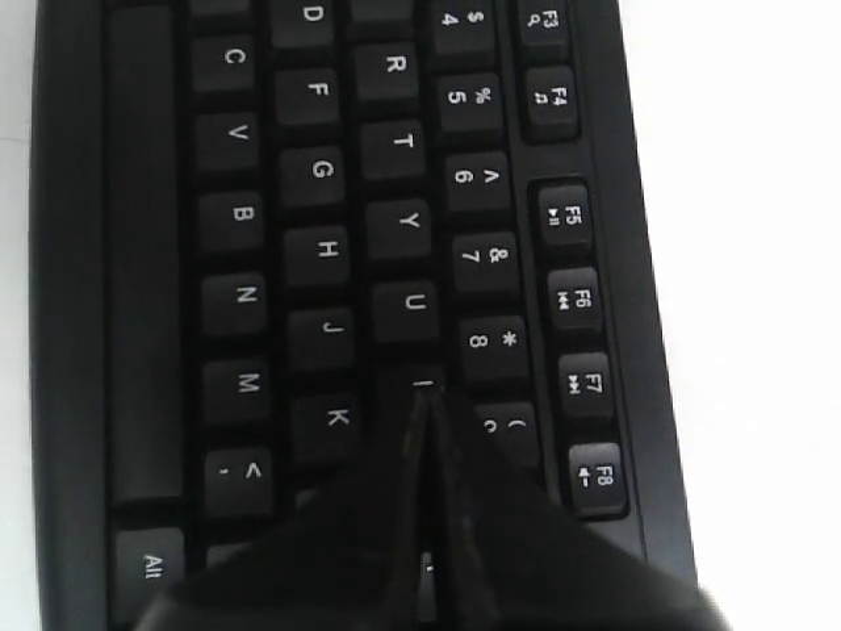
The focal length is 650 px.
> distance left right from fingers to the keyboard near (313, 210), in inches?
left 1.0 inches
> How far away from the viewer does the keyboard sit, in inches?
around 5.7 inches
> How big a vertical shift, in the tool frame, aims the gripper at the keyboard, in inches?
up 1.6 inches
